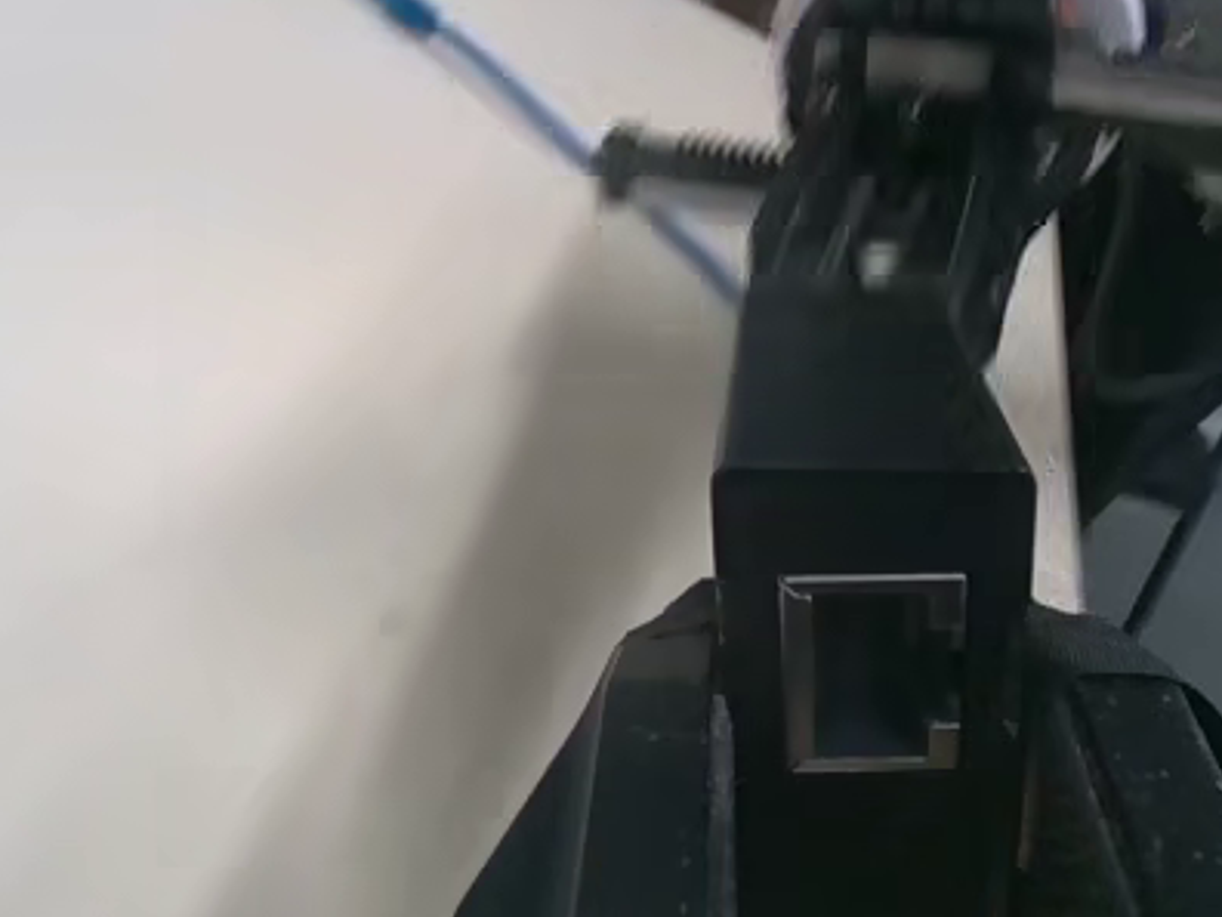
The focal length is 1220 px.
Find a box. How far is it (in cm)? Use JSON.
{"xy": [874, 526], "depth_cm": 7.8}
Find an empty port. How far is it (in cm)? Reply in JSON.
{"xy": [874, 671], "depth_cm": 7.9}
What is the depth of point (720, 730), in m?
0.075
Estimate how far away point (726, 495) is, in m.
0.080
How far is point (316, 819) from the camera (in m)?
0.194
